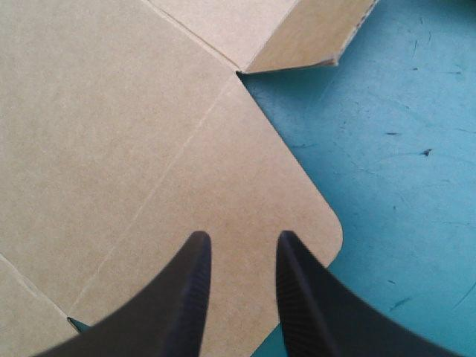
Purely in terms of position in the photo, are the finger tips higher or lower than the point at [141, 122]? The finger tips are lower in the photo.
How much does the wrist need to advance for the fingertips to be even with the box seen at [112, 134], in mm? That'd be 100 mm.
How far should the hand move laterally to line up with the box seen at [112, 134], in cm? I'd say 7.3 cm to the left.
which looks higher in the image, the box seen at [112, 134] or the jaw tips The box seen at [112, 134] is higher in the image.
